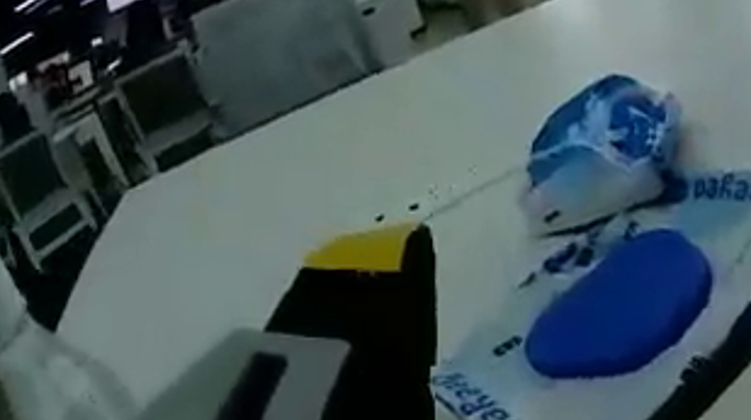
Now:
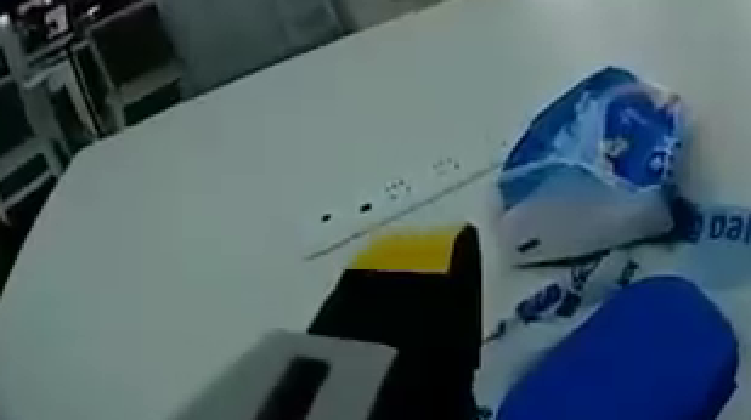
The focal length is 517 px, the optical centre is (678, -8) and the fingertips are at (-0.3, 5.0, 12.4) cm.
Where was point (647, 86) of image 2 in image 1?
[646, 88]
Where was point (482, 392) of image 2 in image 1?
[515, 325]
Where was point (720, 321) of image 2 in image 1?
[700, 257]
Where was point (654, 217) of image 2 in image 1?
[649, 185]
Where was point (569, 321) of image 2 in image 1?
[584, 269]
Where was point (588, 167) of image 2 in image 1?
[598, 150]
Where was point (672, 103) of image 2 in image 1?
[666, 100]
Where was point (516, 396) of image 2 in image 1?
[542, 325]
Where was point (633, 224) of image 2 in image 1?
[632, 192]
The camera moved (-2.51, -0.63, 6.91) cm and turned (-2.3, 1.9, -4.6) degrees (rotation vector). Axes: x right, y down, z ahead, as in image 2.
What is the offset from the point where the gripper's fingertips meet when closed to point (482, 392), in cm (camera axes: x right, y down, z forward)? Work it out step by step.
In image 1: (515, 325)
Lens distortion: too large to triangulate
Depth by eye ≈ 15.0 cm
Right of the camera ≈ -7.9 cm
Down from the camera ≈ 16.1 cm
From the fingertips = (right, down, depth) − fingertips = (-7.9, 16.1, 15.0) − (-0.3, 5.0, 12.4) = (-7.6, 11.1, 2.6) cm
Between the fingers? no
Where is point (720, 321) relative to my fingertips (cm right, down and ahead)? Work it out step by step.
In image 1: (700, 257)
Lens distortion: too large to triangulate
Depth by eye ≈ 17.6 cm
Right of the camera ≈ 1.7 cm
Down from the camera ≈ 13.2 cm
From the fingertips = (right, down, depth) − fingertips = (1.7, 13.2, 17.6) − (-0.3, 5.0, 12.4) = (2.0, 8.2, 5.2) cm
Between the fingers? no
